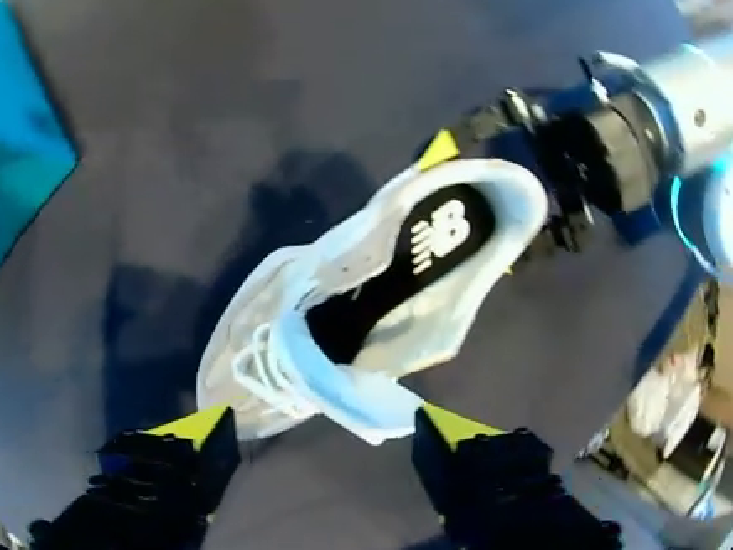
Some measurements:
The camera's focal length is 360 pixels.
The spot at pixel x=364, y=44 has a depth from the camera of 26 cm.
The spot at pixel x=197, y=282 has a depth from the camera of 26 cm.
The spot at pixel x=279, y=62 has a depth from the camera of 25 cm.
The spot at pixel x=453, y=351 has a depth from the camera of 19 cm.
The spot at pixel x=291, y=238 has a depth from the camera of 28 cm.
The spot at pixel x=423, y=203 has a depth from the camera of 26 cm.
